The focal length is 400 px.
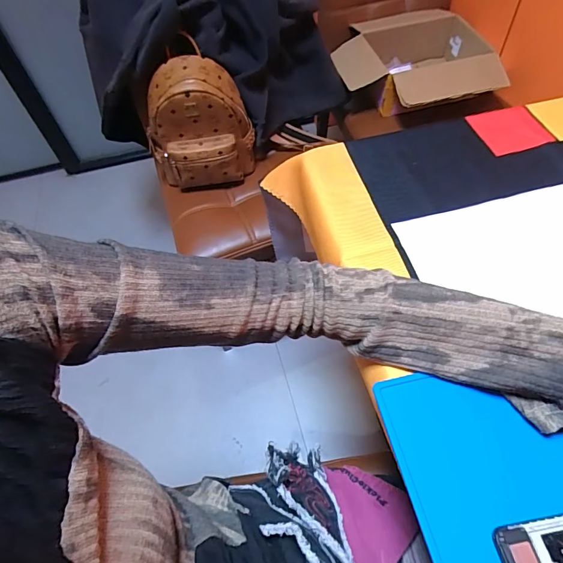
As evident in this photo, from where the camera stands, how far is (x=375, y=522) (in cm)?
42.2

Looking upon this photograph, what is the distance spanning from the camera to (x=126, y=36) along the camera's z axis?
2.656 feet

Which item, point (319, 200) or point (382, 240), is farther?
point (319, 200)

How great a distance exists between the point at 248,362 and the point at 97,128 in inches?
45.22

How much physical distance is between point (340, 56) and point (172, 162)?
1.958 feet

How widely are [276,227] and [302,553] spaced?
1.545 feet

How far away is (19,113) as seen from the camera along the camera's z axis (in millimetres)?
1564

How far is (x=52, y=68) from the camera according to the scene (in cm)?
140.0

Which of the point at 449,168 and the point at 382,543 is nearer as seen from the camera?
the point at 382,543

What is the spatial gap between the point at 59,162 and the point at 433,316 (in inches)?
73.20

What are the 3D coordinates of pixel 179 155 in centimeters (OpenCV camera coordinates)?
(-22.0, -27.3, 85.6)

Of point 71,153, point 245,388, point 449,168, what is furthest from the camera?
point 71,153

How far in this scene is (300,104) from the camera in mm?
1070

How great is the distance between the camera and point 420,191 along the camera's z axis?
1.537 ft

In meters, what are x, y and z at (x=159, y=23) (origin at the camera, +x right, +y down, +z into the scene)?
(-0.234, -0.495, 0.758)

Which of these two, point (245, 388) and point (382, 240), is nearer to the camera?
point (382, 240)

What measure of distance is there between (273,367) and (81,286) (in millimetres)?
952

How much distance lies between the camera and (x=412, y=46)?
3.823ft

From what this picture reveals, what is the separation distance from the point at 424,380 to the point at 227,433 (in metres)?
0.851

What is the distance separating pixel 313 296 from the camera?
0.341m

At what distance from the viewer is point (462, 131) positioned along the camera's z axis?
51.3cm

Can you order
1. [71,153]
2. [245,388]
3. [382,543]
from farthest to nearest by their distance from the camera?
[71,153] → [245,388] → [382,543]

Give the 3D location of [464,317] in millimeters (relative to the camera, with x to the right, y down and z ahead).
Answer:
(145, 29, 312)
